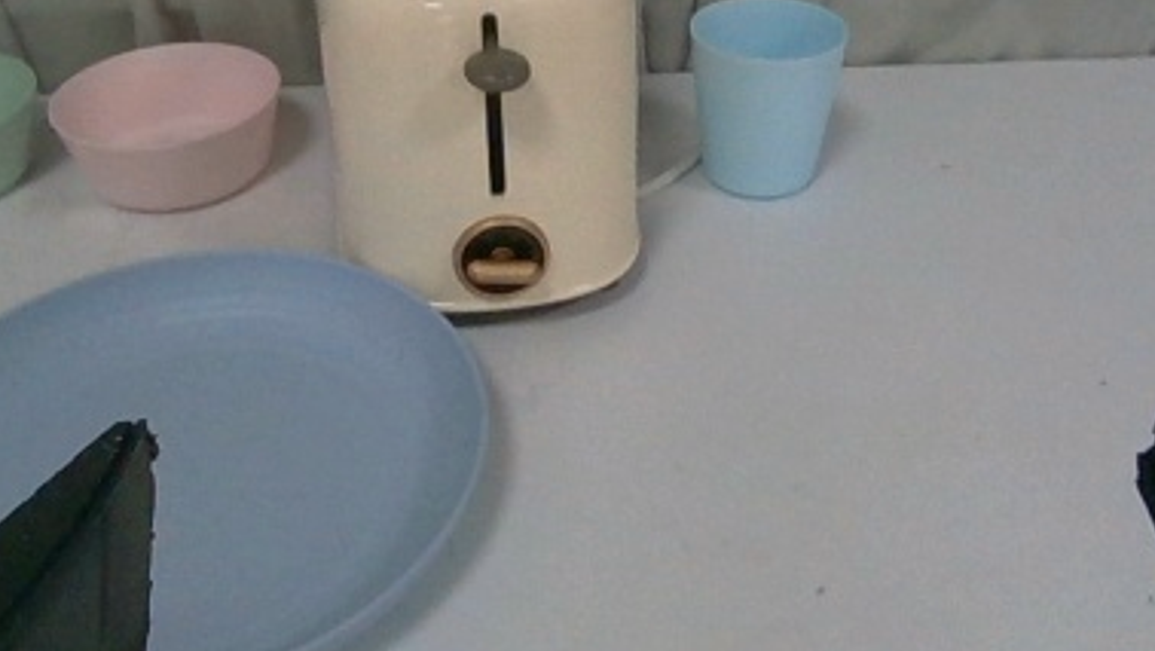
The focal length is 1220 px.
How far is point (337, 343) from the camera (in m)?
0.52
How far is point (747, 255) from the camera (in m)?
0.58
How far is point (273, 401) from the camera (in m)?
0.49
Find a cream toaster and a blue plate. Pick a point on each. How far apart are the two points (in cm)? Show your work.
Cream toaster: at (478, 47), depth ≈ 46.4 cm
Blue plate: at (313, 408), depth ≈ 48.9 cm
Difference across the image ≈ 15.7 cm
Depth difference = 48.9 − 46.4 = 2.5 cm
Straight-line distance = √(difference across the image² + depth difference²) = √(15.7² + 2.5²) = 15.9 cm
